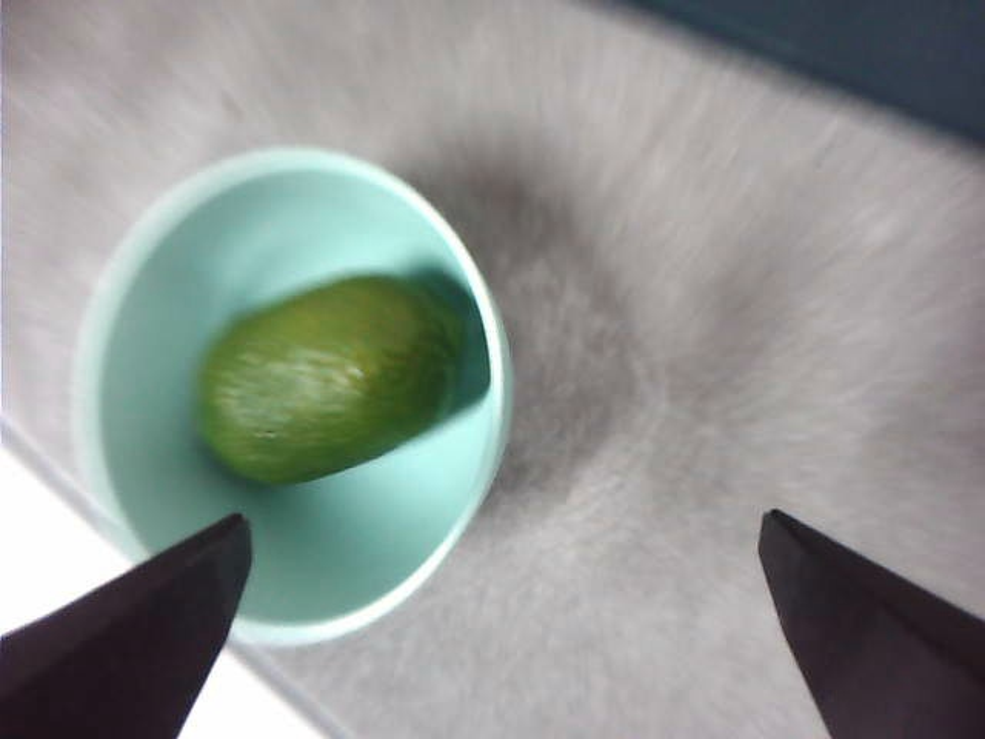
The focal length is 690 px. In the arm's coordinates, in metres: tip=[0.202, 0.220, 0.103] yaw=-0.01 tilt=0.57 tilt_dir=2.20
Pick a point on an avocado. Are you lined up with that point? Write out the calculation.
Avocado: pixel (333, 377)
Where the gripper would land: (608, 492)
Gap right in the picture ≈ -0.060 m
Gap up in the picture ≈ 0.030 m
Picture right, in the arm's axes = (cos(yaw), sin(yaw)) = (cos(-0.01), sin(-0.01)) = (1.000, -0.010)
Picture up, in the arm's axes = (-sin(yaw), cos(yaw)) = (0.010, 1.000)
Move = gap right × picture right + gap up × picture up = -0.060 × (1.000, -0.010) + 0.030 × (0.010, 1.000) = (-0.060, 0.031) m
New position = tip + move = (0.202, 0.220) + (-0.060, 0.031) = (0.142, 0.251) m
Distance to move = √((-0.060)² + 0.031²) = 0.068 m
Lined up (within 0.02 m)? 0.068 ≥ 0.02, so no
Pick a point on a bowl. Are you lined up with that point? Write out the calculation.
Bowl: pixel (262, 231)
Where the gripper would land: (608, 492)
Gap right in the picture ≈ -0.098 m
Gap up in the picture ≈ 0.075 m
Picture right, in the arm's axes = (cos(yaw), sin(yaw)) = (cos(-0.01), sin(-0.01)) = (1.000, -0.010)
Picture up, in the arm's axes = (-sin(yaw), cos(yaw)) = (0.010, 1.000)
Move = gap right × picture right + gap up × picture up = -0.098 × (1.000, -0.010) + 0.075 × (0.010, 1.000) = (-0.097, 0.076) m
New position = tip + move = (0.202, 0.220) + (-0.097, 0.076) = (0.105, 0.296) m
Distance to move = √((-0.097)² + 0.076²) = 0.123 m
Lined up (within 0.02 m)? 0.123 ≥ 0.02, so no
